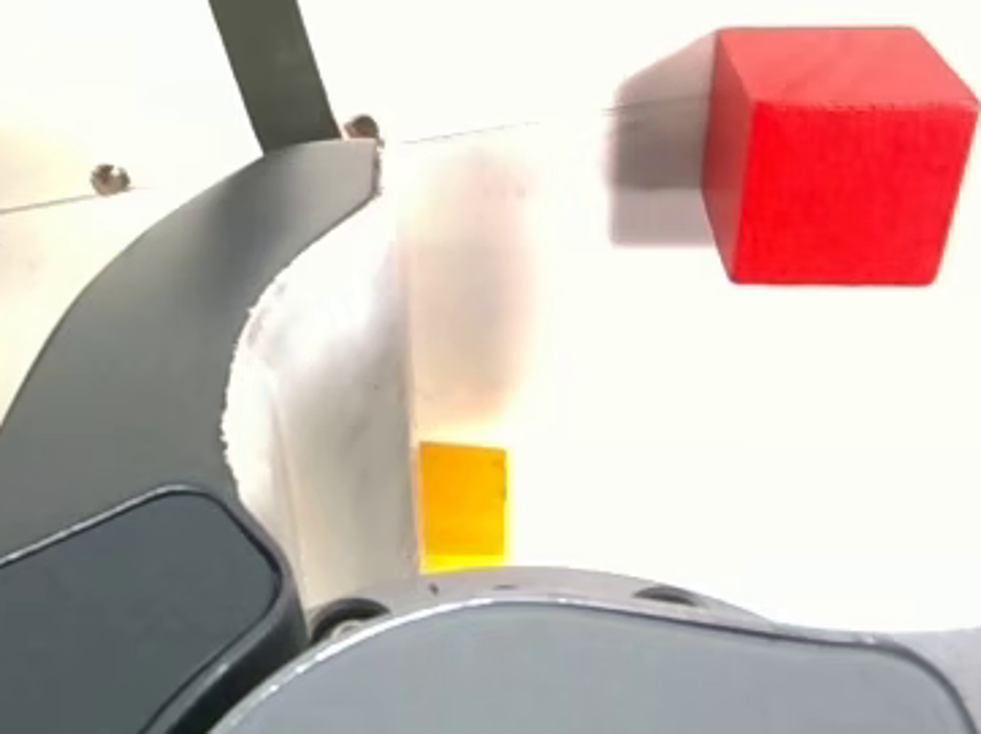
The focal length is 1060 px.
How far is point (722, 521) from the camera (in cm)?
30.5
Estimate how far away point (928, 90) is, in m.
0.19
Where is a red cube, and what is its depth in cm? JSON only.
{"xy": [838, 123], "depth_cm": 19.1}
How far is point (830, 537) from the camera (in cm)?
30.4
